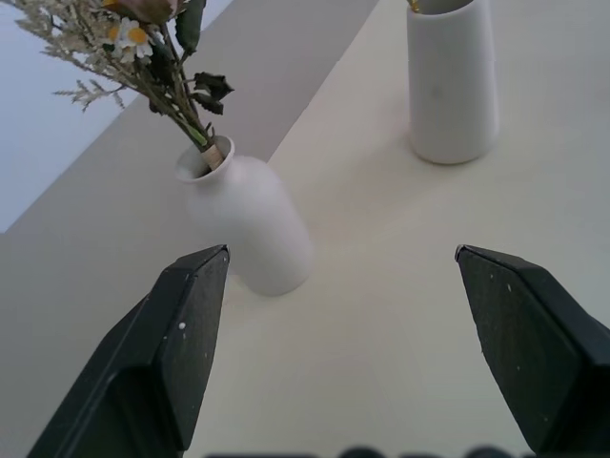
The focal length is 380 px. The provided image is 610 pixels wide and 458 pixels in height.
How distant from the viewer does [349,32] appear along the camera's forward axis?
569 mm

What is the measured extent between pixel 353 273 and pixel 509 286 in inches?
9.83

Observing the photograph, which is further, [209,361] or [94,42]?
[94,42]

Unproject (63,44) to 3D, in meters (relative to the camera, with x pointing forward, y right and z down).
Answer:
(0.192, -0.126, -0.098)

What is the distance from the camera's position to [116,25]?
183 mm

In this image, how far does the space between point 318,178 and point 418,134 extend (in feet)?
0.377

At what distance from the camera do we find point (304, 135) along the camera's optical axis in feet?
1.520

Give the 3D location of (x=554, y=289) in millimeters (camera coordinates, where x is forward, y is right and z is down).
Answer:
(70, 47, 11)

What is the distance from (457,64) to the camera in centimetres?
28.0

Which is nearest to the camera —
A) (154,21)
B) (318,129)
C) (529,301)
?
(529,301)

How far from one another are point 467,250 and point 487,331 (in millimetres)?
21

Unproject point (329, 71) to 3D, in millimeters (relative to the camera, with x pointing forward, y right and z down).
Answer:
(530, 34, -229)

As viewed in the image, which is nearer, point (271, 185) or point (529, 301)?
point (529, 301)

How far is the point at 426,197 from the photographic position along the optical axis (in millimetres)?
342

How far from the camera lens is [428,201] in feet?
1.114

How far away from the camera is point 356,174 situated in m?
0.391

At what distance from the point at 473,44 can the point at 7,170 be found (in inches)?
24.98

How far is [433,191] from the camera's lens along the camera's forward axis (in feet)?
1.129

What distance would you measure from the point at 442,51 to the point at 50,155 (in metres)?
0.603

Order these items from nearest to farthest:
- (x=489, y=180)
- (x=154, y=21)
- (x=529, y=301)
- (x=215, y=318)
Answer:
1. (x=529, y=301)
2. (x=215, y=318)
3. (x=154, y=21)
4. (x=489, y=180)

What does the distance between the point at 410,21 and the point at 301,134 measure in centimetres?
21.1

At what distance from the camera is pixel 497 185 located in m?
0.323

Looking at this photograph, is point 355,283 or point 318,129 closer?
point 355,283
